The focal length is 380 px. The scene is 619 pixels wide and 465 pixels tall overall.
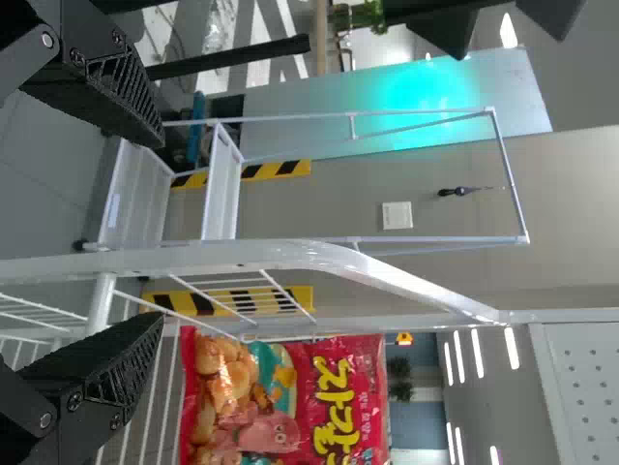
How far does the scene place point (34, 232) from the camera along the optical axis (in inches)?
48.29

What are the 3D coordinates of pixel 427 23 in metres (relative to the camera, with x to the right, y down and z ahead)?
(0.416, -0.721, 1.325)

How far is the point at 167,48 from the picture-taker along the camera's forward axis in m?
2.108

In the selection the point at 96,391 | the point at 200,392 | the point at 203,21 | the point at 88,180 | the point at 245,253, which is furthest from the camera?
the point at 203,21

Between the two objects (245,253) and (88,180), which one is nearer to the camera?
(245,253)

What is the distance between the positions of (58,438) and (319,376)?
29.9 centimetres

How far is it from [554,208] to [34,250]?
1.870m

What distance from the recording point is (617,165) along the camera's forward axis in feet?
4.878

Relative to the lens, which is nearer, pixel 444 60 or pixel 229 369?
pixel 229 369

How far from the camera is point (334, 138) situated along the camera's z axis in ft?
6.022

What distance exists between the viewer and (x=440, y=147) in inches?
66.67

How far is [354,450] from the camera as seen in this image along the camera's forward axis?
1.176ft

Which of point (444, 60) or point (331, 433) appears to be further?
point (444, 60)

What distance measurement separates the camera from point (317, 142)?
1.850 meters

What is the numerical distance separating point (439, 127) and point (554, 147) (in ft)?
1.562

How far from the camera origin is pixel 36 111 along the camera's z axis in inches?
49.82

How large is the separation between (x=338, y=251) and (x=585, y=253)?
1.499 m

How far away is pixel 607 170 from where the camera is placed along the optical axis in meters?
1.488

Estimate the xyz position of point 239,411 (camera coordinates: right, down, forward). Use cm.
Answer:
(-6.4, 16.7, 34.7)

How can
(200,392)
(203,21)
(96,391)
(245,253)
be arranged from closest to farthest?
(96,391), (245,253), (200,392), (203,21)

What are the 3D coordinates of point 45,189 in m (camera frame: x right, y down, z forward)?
(-0.894, -0.134, 1.281)

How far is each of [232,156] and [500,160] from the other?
1.157 metres

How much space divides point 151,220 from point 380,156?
108.8 centimetres
